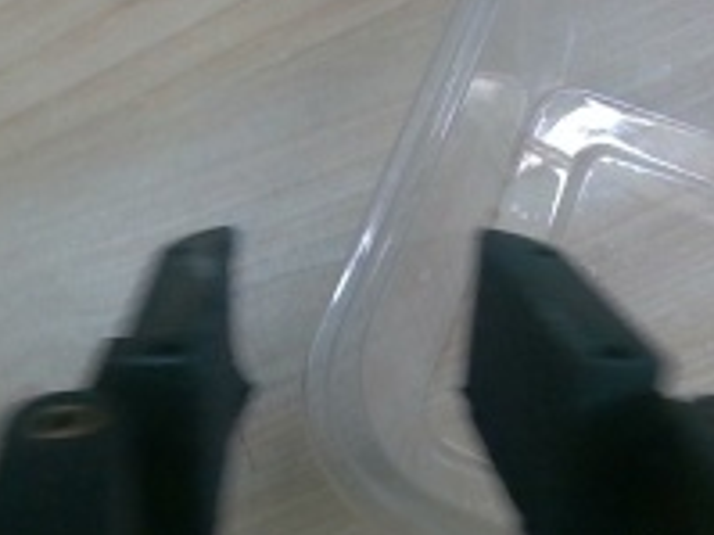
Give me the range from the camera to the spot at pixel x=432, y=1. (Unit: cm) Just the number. 17.7
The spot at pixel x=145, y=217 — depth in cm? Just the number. 16.5
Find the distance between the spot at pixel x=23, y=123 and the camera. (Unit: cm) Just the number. 17.1
